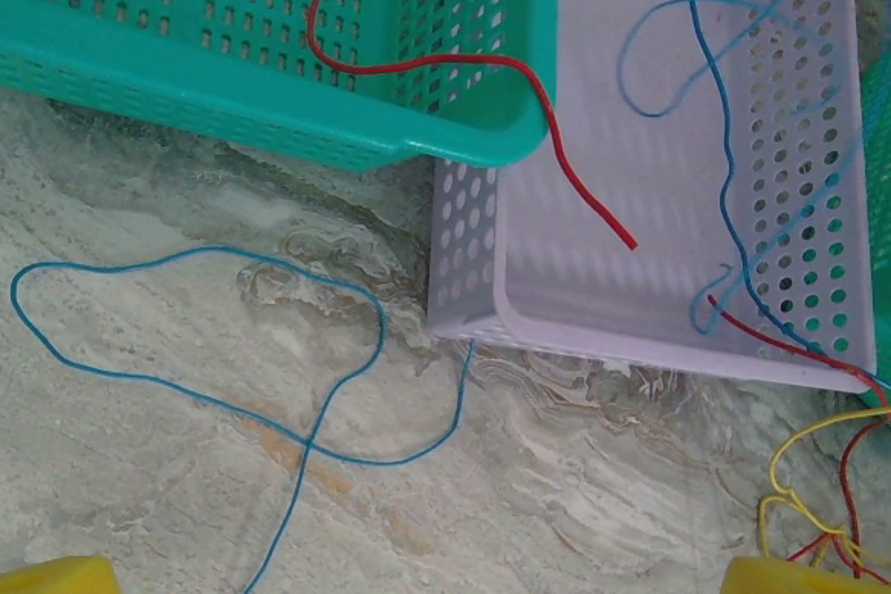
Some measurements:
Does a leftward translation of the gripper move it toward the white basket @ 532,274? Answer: No.
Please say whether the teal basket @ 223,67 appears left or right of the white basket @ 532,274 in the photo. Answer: Left.
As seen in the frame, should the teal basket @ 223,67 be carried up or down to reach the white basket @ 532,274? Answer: Down.
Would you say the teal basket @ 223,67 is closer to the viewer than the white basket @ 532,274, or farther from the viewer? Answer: Closer.
